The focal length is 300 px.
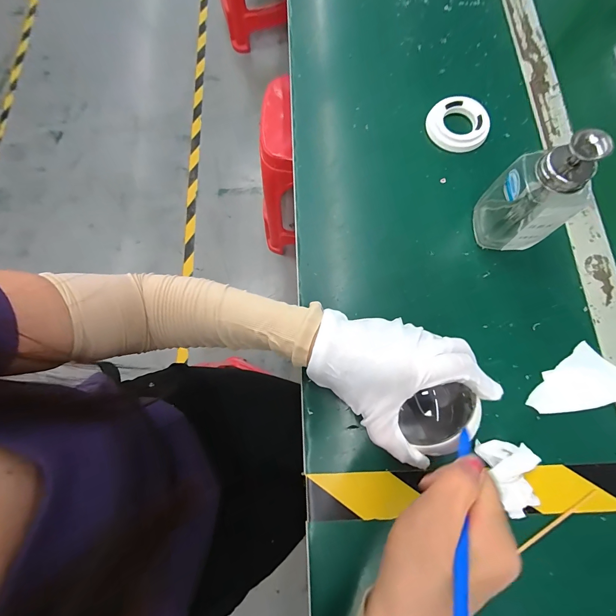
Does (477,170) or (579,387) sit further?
(477,170)

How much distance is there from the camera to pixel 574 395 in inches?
11.37

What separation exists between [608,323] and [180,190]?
1.368 m

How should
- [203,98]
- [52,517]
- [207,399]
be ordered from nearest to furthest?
1. [52,517]
2. [207,399]
3. [203,98]

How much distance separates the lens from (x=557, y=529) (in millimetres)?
265

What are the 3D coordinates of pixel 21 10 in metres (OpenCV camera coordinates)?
(-1.623, -1.683, 1.700)

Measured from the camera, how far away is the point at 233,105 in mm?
1521

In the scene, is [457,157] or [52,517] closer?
[52,517]

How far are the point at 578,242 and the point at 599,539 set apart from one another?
28.7 cm

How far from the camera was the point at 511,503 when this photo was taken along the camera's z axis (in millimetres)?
257

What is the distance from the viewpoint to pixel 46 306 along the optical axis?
21.6cm

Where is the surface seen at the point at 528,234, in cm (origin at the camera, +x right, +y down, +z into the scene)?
(21.3, -7.2, 29.1)

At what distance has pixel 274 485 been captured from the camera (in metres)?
0.456

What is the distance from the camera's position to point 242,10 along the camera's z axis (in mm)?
1396

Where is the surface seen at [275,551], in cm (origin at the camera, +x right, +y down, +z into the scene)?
(-4.9, 36.5, 45.1)

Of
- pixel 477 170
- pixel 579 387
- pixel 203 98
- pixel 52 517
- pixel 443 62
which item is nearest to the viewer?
pixel 52 517

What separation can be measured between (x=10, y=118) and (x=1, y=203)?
1.424 feet

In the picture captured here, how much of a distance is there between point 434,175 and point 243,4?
1666mm

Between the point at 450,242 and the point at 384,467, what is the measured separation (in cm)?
24.5

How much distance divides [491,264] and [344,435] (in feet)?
0.791

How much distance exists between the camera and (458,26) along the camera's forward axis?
1.376ft

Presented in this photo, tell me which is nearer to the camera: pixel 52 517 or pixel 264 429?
pixel 52 517

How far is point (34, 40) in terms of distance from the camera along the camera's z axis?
155.3cm
